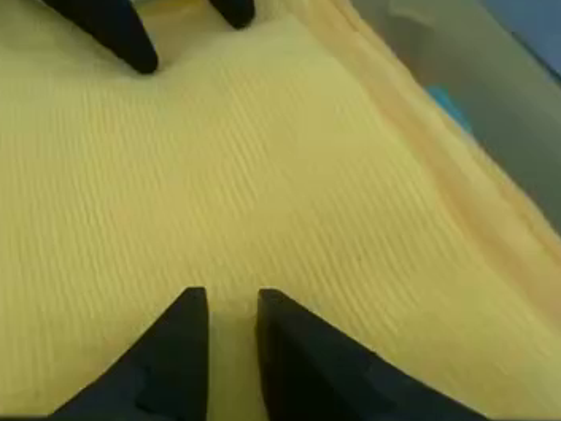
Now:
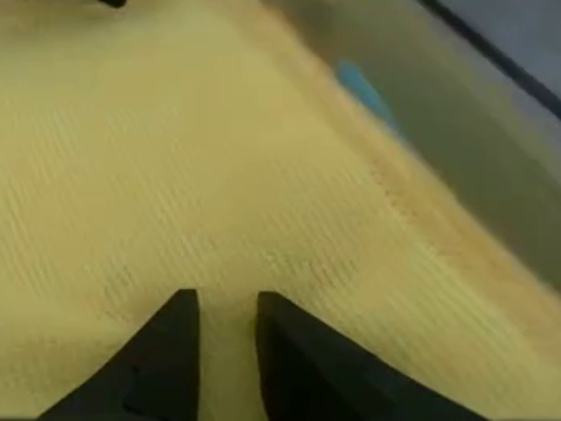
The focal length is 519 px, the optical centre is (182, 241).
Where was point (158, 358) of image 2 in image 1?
on the gripper
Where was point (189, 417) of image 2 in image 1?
on the gripper
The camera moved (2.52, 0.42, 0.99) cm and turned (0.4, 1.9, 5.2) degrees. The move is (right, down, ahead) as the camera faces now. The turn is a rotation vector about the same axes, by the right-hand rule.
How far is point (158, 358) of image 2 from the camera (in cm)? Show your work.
Same point in image 1: it moves with the camera, so can't triangulate
Depth ≈ 7.9 cm
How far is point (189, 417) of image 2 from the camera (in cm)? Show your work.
Same point in image 1: it moves with the camera, so can't triangulate
Depth ≈ 8.4 cm
